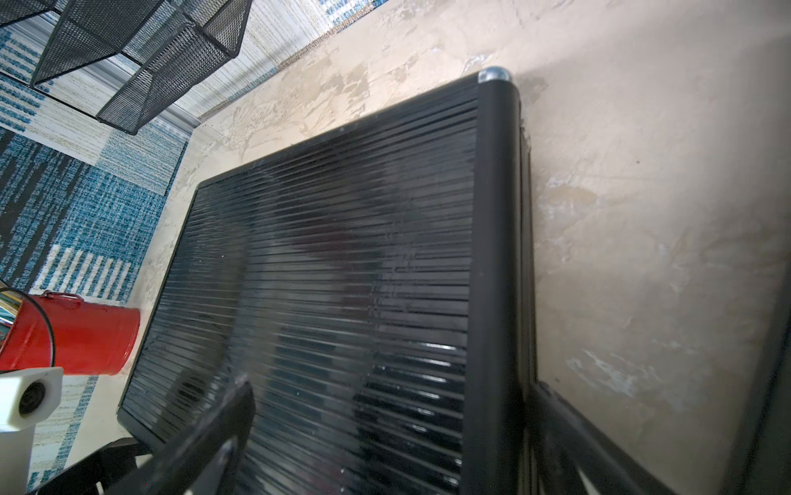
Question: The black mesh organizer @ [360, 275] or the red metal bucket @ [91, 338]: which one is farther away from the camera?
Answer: In terms of distance to the camera, between the black mesh organizer @ [360, 275] and the red metal bucket @ [91, 338] the larger belongs to the red metal bucket.

